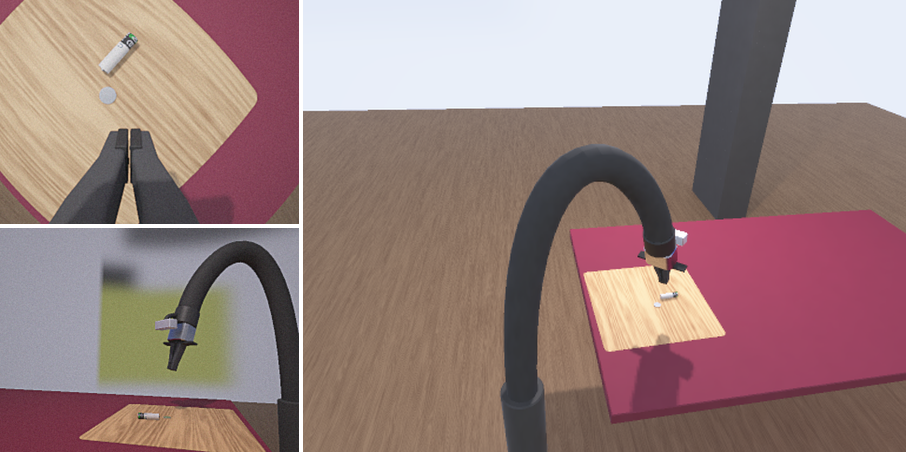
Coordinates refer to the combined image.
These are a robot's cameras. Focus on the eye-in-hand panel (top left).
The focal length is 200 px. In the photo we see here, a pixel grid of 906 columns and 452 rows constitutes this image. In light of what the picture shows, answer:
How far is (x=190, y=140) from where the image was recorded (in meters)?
0.23

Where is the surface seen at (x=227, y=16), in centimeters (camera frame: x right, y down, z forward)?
(10.6, -12.4, 23.0)

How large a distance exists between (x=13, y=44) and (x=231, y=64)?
275 mm

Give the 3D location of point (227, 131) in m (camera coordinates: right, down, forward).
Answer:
(0.097, 0.024, 0.234)

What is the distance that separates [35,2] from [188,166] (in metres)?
0.28

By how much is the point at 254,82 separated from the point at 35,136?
0.28 m

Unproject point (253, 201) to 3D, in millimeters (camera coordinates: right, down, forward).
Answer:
(153, 129, 244)

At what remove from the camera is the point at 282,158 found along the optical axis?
0.25m

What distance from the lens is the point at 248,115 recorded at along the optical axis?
23.7cm

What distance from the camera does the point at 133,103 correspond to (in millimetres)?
219

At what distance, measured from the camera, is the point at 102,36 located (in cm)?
21.2

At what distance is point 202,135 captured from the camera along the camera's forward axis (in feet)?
0.75

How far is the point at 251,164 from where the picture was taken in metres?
0.24

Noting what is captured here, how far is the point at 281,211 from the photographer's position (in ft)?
3.55

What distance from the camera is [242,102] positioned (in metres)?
0.23
